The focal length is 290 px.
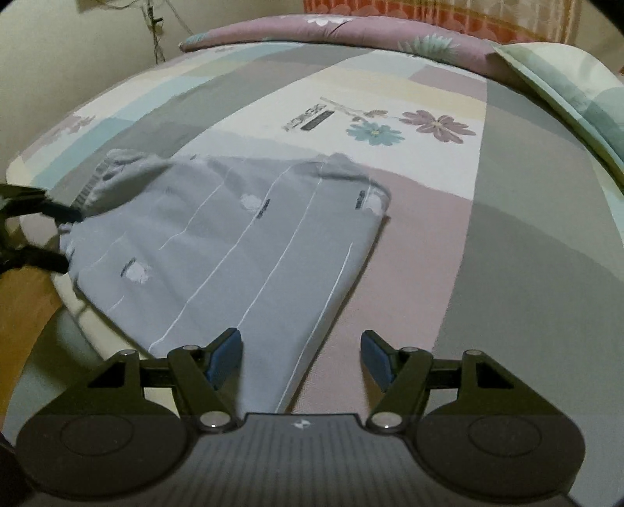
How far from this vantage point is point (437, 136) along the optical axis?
33.0 centimetres

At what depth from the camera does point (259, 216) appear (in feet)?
0.747

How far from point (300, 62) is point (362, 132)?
41.9cm

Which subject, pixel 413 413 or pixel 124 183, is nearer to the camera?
pixel 413 413

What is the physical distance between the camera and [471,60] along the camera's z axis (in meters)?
0.568

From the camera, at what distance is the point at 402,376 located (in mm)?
76

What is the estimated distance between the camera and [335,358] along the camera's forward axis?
0.164 meters

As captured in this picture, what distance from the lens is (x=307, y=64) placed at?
0.562m

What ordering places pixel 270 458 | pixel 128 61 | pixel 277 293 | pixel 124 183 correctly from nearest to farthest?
pixel 270 458, pixel 277 293, pixel 124 183, pixel 128 61

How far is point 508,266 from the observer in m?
0.188

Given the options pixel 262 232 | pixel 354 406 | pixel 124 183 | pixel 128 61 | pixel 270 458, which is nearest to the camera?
pixel 270 458

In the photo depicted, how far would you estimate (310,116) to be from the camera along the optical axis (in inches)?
14.54

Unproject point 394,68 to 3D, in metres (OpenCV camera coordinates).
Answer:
(0.216, -0.466, 0.540)

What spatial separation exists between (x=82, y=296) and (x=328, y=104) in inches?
16.24

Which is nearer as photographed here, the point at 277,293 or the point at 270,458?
the point at 270,458

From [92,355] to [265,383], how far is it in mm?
146

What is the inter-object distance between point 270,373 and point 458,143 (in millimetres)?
354

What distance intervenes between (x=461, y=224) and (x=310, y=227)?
13.1 centimetres

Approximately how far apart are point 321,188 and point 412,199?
0.087 meters

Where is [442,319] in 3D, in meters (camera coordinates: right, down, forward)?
(0.091, 0.034, 0.172)

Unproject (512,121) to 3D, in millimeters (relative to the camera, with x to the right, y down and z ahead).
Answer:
(384, -267, 377)

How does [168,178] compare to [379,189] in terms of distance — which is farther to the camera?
[168,178]

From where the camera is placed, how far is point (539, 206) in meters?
0.239
